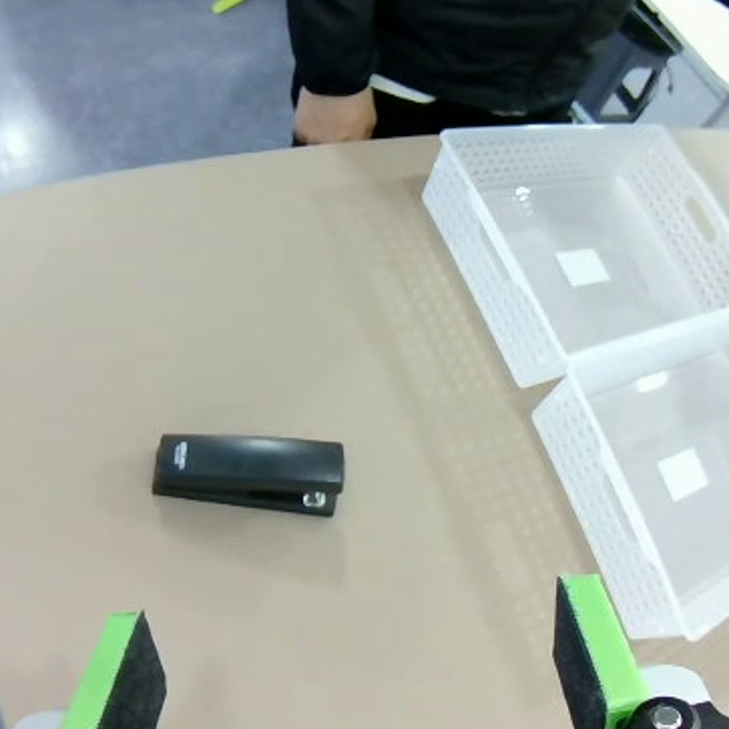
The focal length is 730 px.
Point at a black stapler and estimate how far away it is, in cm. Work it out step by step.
Location: (248, 472)
Opposite edges: (155, 464), (343, 480)
Span in the image = sqrt((343 - 155)**2 + (480 - 464)**2) = 189 px
Real span ~ 11.3 cm
Depth = focal length * real span / span in the image = 730 * 11.3 / 189 = 43.6 cm
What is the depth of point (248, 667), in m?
0.43
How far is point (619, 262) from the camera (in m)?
0.65
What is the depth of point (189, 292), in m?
0.52
